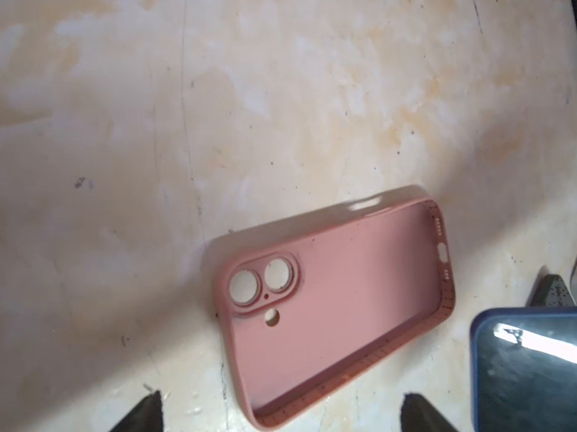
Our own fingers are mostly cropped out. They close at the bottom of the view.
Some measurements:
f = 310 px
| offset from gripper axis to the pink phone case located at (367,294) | right 49 mm / down 20 mm |
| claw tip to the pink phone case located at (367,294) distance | 98 mm |
